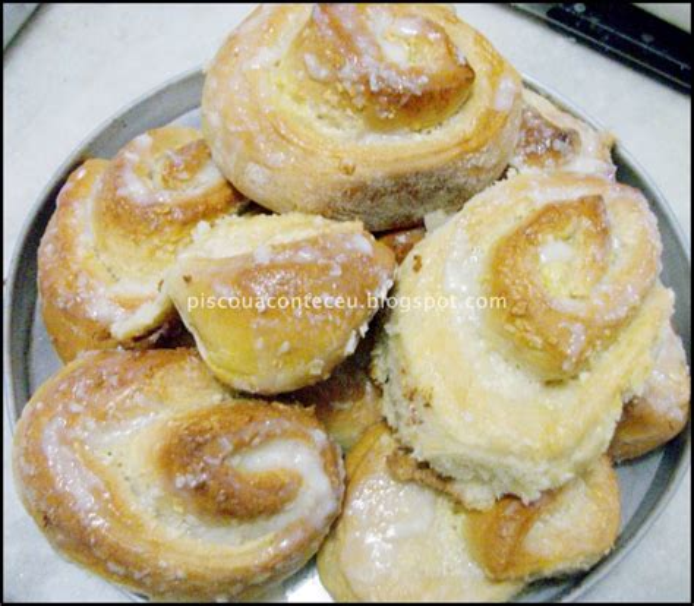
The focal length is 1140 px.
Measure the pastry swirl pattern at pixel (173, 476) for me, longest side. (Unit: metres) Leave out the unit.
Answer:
0.105
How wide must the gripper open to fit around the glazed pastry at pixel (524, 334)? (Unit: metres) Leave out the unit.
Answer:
0.086
